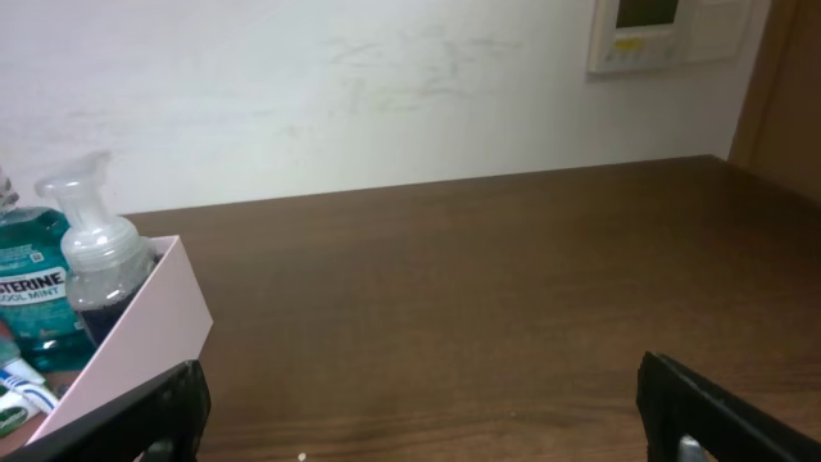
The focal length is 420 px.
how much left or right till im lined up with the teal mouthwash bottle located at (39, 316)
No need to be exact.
left: 0.27 meters
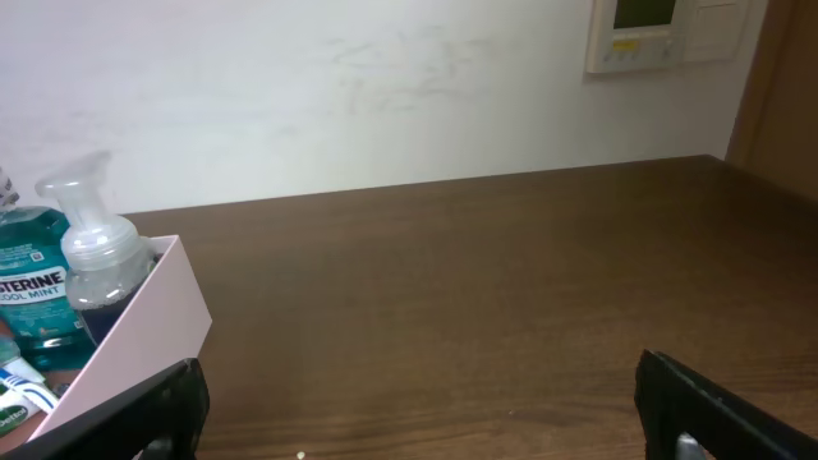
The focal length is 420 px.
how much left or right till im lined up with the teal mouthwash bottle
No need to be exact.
left: 0.27 meters
